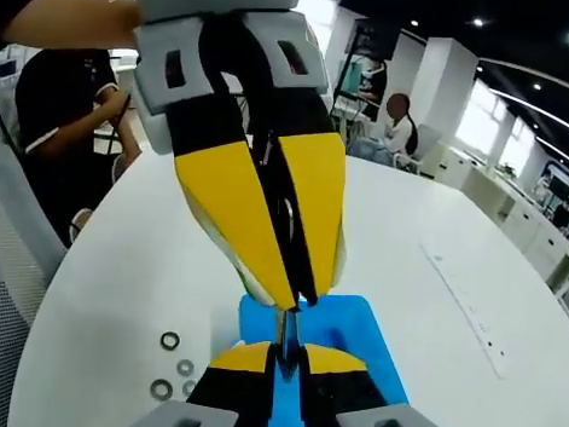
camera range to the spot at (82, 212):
0.603m
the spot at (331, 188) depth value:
0.074m
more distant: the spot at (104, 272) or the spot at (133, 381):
the spot at (104, 272)
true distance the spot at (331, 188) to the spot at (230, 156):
0.030m
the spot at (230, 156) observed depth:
0.068m
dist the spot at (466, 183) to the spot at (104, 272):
3.185m
